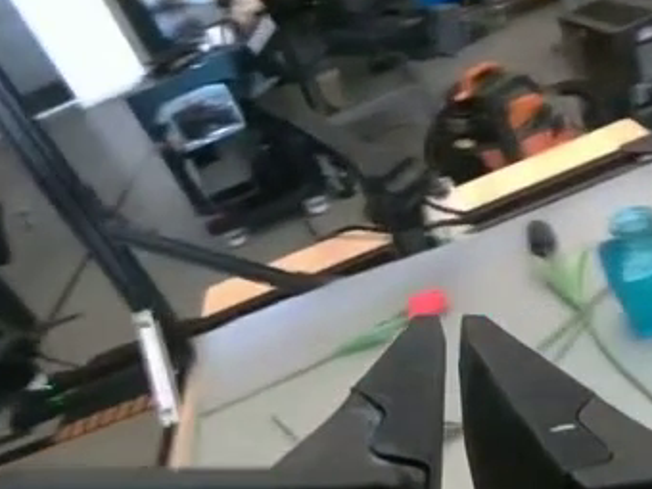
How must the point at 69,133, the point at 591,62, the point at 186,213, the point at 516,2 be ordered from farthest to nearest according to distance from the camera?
the point at 69,133, the point at 516,2, the point at 186,213, the point at 591,62

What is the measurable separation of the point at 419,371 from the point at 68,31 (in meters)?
5.033

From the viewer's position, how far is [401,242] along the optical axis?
843 mm

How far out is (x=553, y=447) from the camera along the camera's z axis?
0.200ft

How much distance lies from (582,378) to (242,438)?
15.04 inches

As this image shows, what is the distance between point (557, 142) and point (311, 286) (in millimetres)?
1418

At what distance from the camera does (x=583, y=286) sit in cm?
67.4

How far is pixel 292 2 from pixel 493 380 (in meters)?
0.664

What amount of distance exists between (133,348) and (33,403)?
149 mm

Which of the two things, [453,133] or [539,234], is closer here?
[539,234]

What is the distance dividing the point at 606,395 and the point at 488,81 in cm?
159.2

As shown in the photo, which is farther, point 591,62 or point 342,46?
point 591,62

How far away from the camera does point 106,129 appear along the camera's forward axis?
468.5 centimetres

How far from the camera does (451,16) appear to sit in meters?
0.647

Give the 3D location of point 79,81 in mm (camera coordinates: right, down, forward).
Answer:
(-1758, -1181, 4668)

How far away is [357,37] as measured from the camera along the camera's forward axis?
68.1 cm

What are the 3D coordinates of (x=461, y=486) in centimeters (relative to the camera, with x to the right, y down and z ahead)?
(12.2, 21.7, 54.9)

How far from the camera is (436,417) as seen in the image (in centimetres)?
6.8

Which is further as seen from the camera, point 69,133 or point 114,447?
point 69,133

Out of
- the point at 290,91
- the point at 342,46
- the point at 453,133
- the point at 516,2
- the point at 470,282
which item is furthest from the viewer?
the point at 516,2

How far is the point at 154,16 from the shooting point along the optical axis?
2.639m

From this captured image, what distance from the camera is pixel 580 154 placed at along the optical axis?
0.888 meters

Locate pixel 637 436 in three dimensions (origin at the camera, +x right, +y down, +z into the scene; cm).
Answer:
(3.2, 2.0, 6.1)
